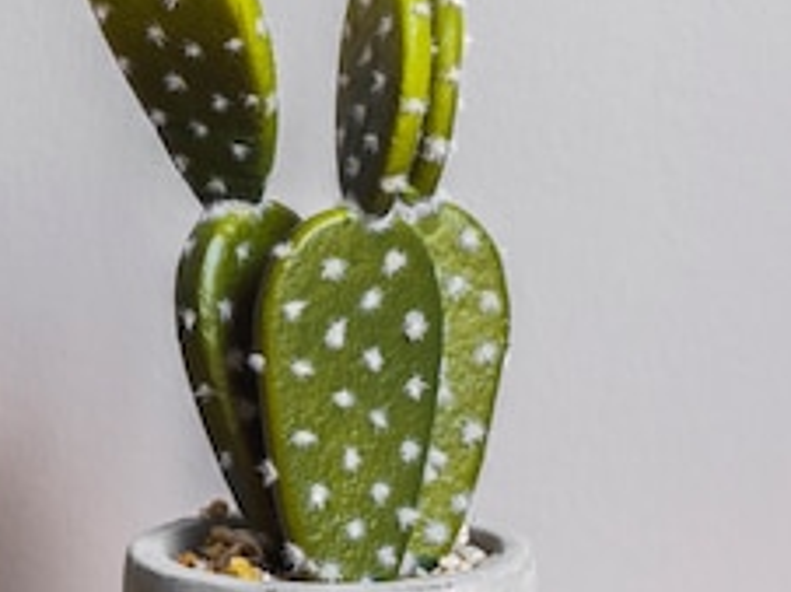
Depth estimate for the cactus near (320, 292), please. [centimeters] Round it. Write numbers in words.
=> seventy centimetres
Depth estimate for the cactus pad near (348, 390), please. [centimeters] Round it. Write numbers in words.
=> seventy centimetres
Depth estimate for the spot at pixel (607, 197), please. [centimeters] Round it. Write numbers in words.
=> eighty-four centimetres
